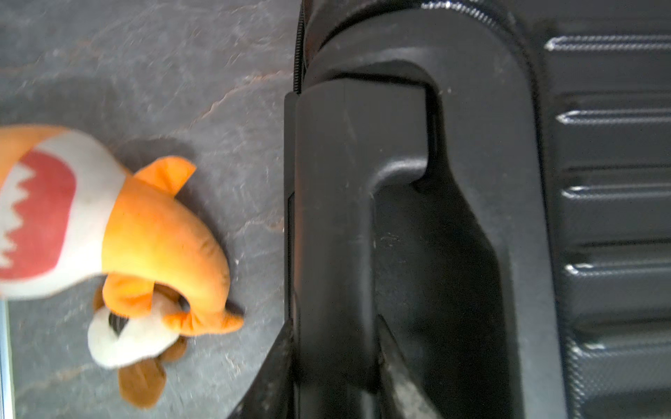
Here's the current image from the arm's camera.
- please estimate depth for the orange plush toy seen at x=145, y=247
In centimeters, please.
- 17.9cm
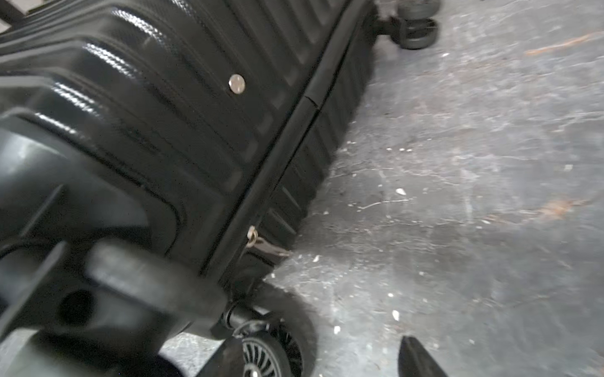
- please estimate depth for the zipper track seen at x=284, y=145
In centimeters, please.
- 21.5cm
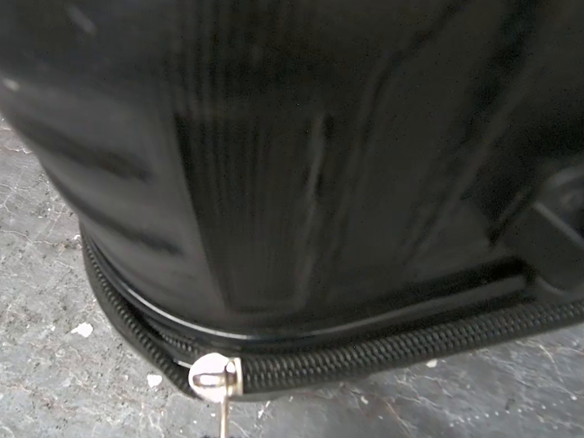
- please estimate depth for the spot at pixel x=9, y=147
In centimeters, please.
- 26.7cm
